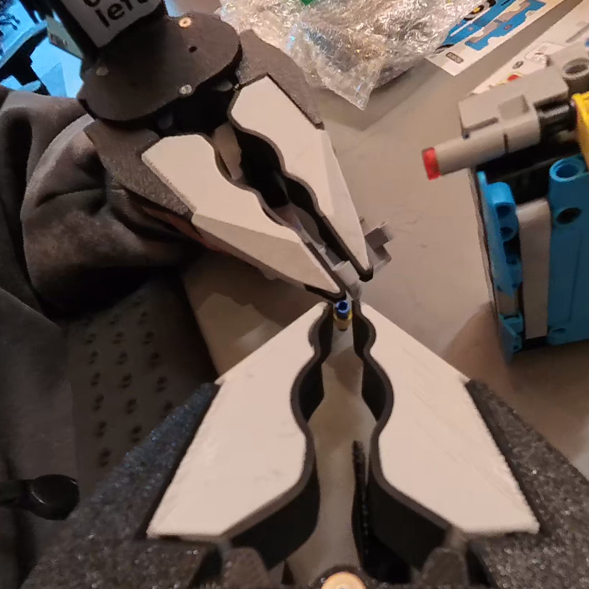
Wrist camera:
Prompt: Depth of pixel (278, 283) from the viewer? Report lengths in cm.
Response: 27.7 cm

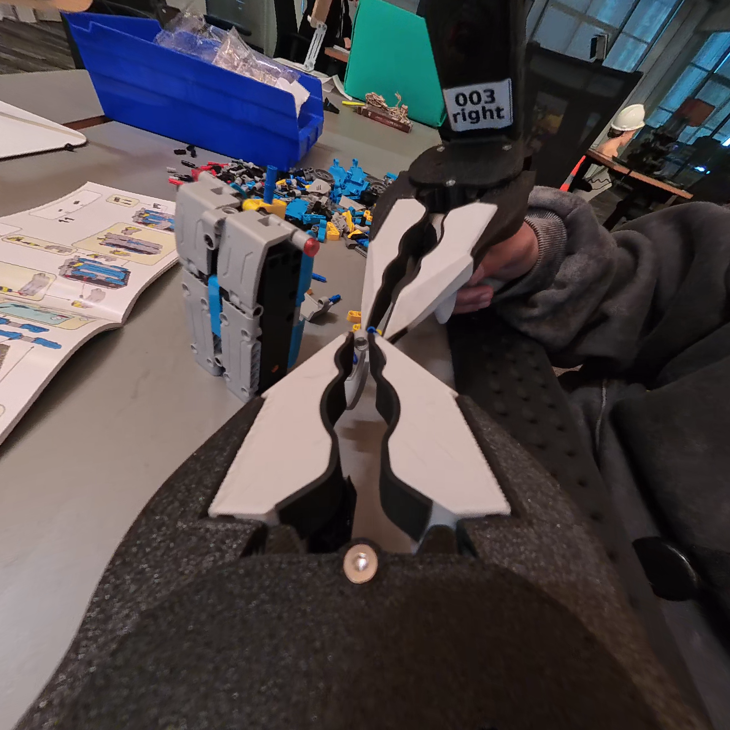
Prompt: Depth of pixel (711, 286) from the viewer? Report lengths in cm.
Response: 25.6 cm

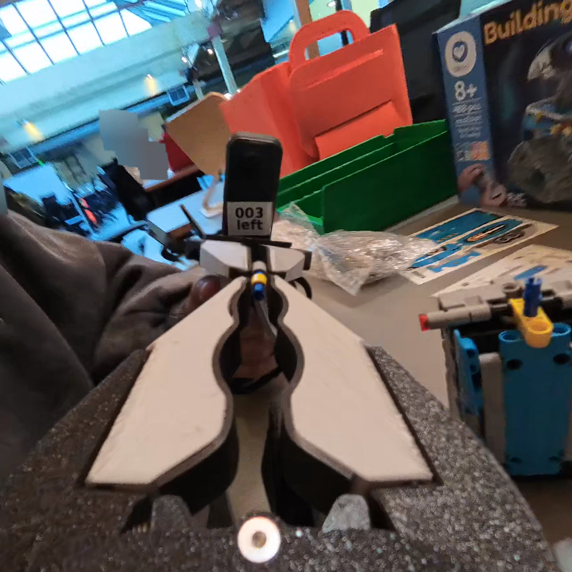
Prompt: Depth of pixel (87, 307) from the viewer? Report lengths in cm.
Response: 36.0 cm

